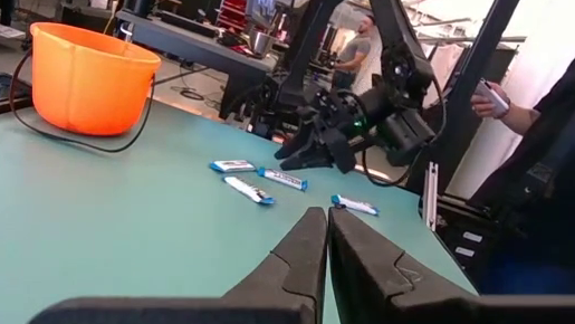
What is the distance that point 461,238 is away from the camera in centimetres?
81.7

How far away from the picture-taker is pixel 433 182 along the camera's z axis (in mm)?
790

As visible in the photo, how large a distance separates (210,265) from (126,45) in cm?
44.7

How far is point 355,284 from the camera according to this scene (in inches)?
2.94

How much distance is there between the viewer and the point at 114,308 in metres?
0.035

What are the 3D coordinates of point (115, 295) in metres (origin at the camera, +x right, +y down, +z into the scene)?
(-0.147, 0.114, 0.311)

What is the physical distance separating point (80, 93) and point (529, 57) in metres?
3.895

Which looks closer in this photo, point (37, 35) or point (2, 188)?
point (2, 188)

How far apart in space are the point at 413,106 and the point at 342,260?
0.485 m

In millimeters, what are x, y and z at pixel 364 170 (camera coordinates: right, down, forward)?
(188, 20, 881)

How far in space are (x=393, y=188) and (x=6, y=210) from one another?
748mm

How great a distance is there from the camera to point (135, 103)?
1.924 ft

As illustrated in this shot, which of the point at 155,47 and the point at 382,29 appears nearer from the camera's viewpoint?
the point at 382,29

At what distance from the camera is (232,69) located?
1.052 metres

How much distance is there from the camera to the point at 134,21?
108.2 cm

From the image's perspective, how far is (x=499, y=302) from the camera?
1.33 inches

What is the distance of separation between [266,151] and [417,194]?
0.391 m

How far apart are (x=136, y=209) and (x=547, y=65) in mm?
3846

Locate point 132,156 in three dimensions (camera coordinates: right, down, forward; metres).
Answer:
(-0.238, -0.008, 0.557)

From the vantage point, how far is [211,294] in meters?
0.352

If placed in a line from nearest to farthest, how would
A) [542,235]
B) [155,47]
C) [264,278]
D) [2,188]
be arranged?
[264,278] < [2,188] < [542,235] < [155,47]

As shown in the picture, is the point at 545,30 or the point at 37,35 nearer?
the point at 37,35

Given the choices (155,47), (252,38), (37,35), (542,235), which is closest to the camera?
(37,35)
